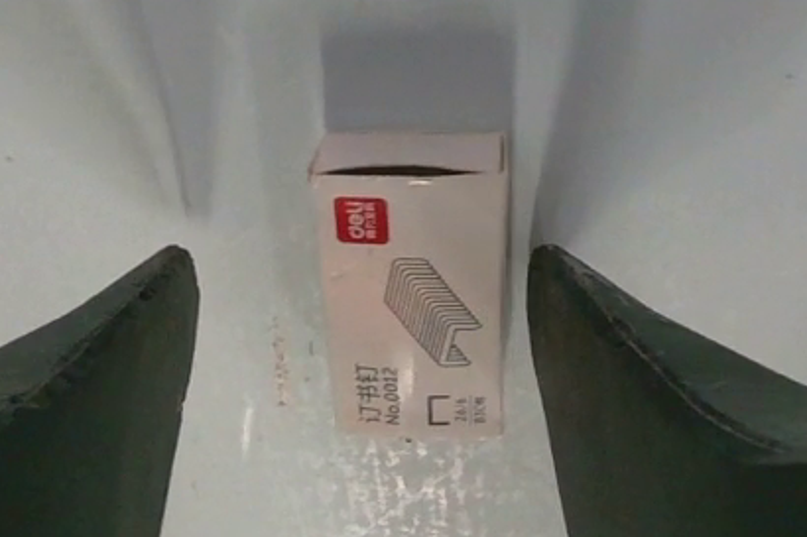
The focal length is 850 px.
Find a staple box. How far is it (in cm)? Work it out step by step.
Position in the image: (408, 187)
Endpoints: (323, 284), (504, 284)
Size in the image = 504 - 323 = 181 px
True size ≈ 3.0 cm
Distance from the camera = focal length × true size / size in the image = 850 × 3.0 / 181 = 14.1 cm
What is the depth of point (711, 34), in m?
0.13
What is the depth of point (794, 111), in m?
0.13
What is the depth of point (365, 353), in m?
0.15
